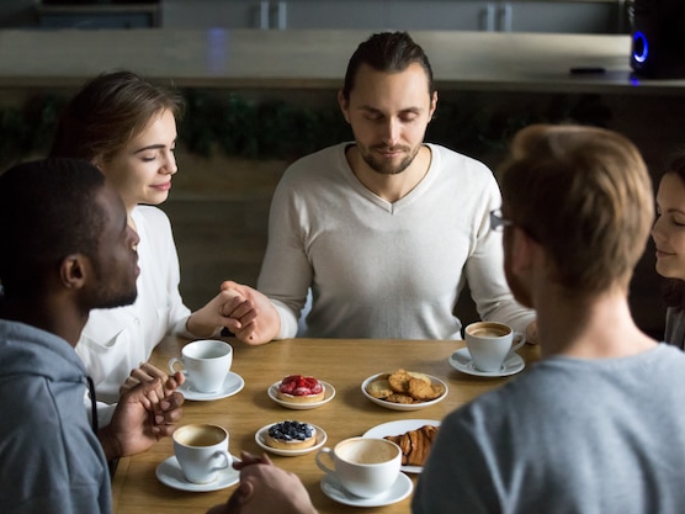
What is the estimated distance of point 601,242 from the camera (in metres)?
1.06

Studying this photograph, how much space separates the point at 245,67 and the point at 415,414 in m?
2.21

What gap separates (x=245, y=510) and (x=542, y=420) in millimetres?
532

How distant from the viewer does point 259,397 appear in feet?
6.02

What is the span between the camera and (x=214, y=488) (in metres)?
1.50

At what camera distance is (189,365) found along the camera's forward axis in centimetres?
181

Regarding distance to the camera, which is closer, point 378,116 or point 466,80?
point 378,116

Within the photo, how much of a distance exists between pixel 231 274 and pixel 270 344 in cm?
163

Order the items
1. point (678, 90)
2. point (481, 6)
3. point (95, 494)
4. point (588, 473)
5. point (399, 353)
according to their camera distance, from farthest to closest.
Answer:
point (481, 6) > point (678, 90) > point (399, 353) > point (95, 494) > point (588, 473)

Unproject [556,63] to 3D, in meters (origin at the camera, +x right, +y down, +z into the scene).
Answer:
(0.81, -0.73, 3.82)

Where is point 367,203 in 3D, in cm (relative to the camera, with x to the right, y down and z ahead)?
(6, -13, 243)

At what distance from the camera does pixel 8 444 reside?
4.26 ft

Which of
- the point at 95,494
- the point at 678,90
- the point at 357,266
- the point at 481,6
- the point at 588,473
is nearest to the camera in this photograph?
the point at 588,473

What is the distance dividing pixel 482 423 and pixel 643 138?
268cm

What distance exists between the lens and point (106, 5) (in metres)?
5.86

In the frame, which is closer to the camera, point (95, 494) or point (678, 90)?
point (95, 494)

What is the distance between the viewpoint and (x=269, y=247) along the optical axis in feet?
8.18

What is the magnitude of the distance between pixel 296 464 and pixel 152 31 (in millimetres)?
3435

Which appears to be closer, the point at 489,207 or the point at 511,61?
the point at 489,207

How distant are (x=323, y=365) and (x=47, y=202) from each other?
773 mm

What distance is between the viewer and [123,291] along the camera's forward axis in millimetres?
1460

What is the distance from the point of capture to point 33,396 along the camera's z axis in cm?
131

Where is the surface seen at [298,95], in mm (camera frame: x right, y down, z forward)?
(-153, -565, 3520)
